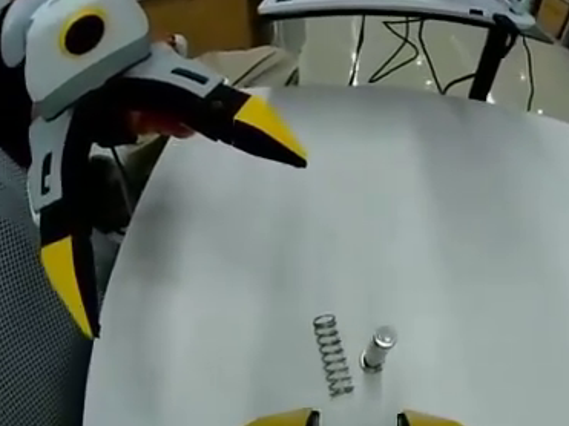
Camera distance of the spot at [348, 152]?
31 cm
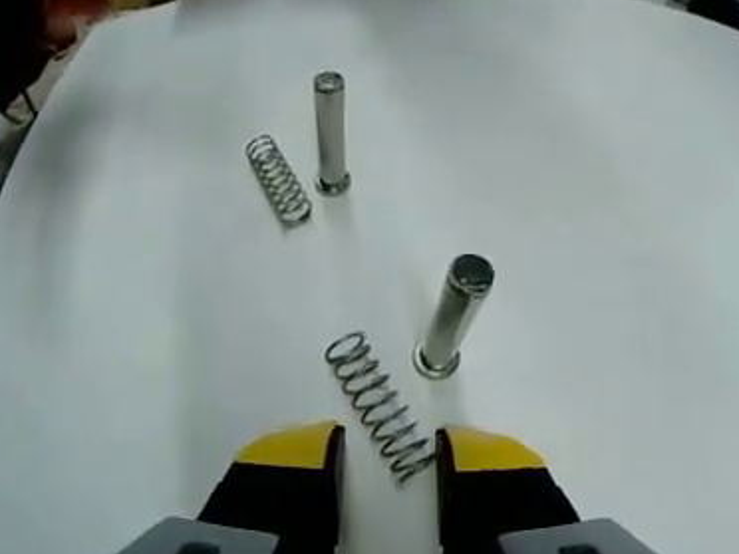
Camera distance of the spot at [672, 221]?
19 cm
